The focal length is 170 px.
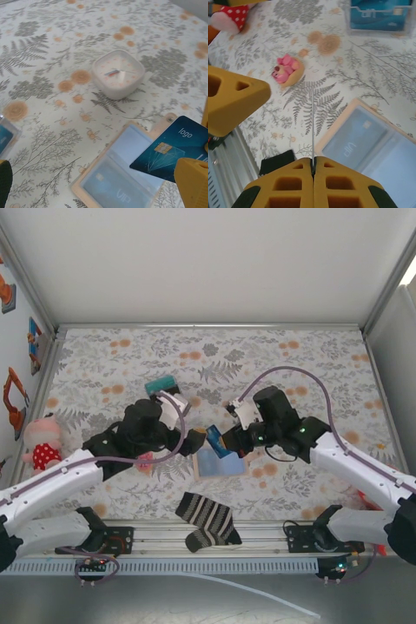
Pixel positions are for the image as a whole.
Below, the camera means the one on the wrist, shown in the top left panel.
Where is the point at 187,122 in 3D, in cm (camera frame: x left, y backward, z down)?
(-5.3, -11.2, 1.2)

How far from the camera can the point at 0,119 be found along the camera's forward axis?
0.822ft

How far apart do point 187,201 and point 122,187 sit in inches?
7.39

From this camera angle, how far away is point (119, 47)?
0.434 meters

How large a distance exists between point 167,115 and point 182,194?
0.274 metres

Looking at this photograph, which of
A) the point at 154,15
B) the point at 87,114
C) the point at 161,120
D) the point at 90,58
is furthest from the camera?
the point at 154,15

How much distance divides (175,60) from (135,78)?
6.75 inches

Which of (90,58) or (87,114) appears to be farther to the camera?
(90,58)

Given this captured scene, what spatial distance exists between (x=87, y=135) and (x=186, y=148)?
19.4 centimetres

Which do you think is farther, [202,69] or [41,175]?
[202,69]

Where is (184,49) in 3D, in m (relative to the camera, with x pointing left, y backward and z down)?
(-0.214, -0.473, -0.144)

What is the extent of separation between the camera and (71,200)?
240 millimetres

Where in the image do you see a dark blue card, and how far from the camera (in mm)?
[177, 150], 126 mm

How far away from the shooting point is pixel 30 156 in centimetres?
26.1

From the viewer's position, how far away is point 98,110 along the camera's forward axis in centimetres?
32.8

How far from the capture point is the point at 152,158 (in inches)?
4.99

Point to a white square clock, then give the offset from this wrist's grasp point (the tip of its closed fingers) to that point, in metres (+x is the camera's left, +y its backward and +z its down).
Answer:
(118, 79), offset (-0.034, -0.242, -0.082)

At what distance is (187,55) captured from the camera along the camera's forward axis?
0.464 meters

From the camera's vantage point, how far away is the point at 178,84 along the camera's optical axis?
40.1cm
